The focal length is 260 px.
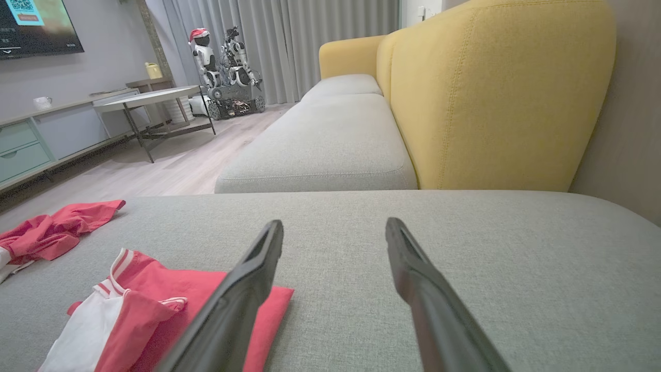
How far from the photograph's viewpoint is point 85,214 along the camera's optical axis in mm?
468

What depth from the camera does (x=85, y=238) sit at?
431 mm

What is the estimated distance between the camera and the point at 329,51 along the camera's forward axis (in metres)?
2.684

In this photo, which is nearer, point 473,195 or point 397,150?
point 473,195

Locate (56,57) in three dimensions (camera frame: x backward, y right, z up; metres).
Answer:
(-2.052, -2.380, 1.295)

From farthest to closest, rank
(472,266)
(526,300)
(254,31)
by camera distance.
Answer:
(254,31) > (472,266) > (526,300)

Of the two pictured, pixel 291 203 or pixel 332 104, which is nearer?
pixel 291 203

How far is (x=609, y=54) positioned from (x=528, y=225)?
36.6 centimetres

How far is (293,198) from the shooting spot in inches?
18.68

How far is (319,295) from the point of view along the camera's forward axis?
271 millimetres

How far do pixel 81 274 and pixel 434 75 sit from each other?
2.348ft

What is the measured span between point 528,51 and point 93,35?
11.881ft

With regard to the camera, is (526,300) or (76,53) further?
(76,53)

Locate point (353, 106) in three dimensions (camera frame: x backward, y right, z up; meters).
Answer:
(-1.182, 0.108, 0.468)

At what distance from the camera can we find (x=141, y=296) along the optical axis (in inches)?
7.88

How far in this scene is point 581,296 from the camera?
241mm

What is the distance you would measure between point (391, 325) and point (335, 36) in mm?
3876

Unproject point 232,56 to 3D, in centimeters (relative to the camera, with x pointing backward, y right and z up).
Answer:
(-318.7, -124.6, 191.2)

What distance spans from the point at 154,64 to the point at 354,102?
9.280 ft

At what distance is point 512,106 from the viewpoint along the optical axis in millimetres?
466

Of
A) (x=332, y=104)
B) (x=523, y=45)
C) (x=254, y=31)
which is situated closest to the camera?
(x=523, y=45)

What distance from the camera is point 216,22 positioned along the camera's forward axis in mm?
3377

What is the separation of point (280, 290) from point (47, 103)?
276.6cm
